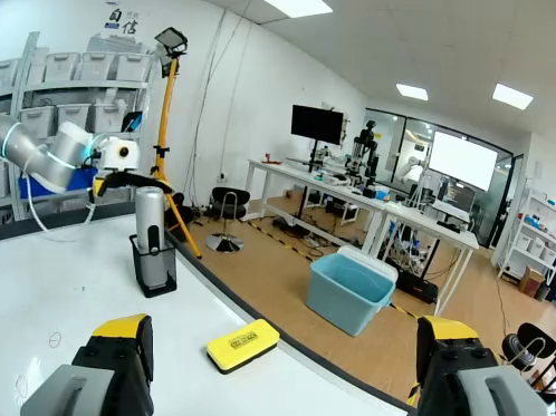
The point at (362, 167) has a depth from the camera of 10 feet.
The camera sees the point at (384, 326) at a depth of 5 feet.
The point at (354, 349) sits 4 feet from the camera.
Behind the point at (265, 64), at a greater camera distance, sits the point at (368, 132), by 2 feet.
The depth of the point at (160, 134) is 6 feet.
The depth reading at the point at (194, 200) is 9 feet.
